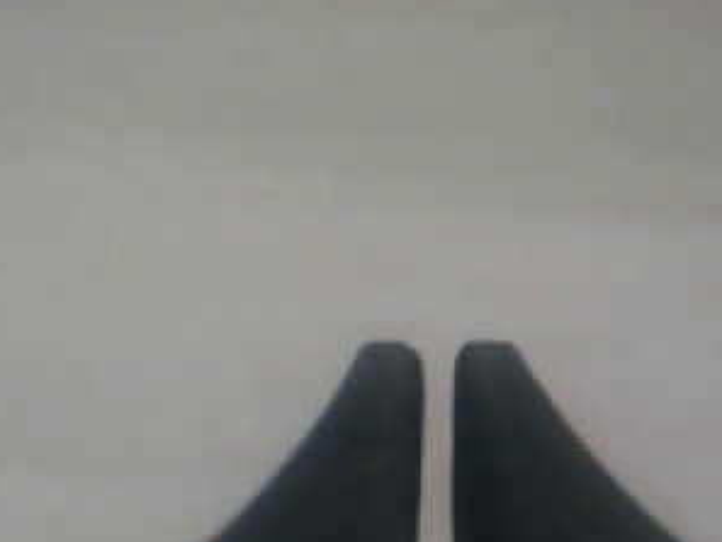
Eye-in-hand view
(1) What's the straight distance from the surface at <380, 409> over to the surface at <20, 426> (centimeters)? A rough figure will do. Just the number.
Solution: 31
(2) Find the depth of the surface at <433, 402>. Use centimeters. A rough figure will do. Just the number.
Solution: 11
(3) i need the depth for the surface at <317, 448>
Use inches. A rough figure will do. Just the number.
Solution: 4
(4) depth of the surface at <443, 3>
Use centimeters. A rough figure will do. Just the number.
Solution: 61
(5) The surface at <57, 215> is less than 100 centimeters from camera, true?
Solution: yes
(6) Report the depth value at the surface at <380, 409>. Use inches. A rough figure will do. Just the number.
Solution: 4
